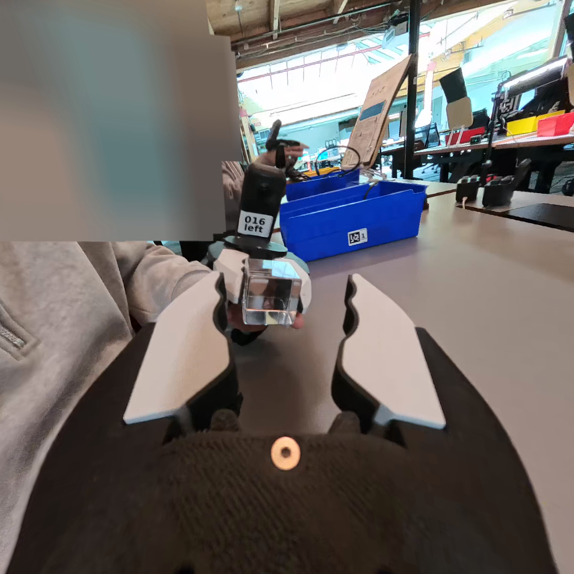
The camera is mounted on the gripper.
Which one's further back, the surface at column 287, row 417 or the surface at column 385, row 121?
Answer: the surface at column 385, row 121
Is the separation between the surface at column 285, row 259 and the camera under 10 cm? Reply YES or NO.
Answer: NO
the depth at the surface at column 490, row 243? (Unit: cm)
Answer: 42.3 cm
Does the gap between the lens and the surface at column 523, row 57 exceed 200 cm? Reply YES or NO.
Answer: YES
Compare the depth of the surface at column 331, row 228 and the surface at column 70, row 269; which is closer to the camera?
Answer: the surface at column 70, row 269
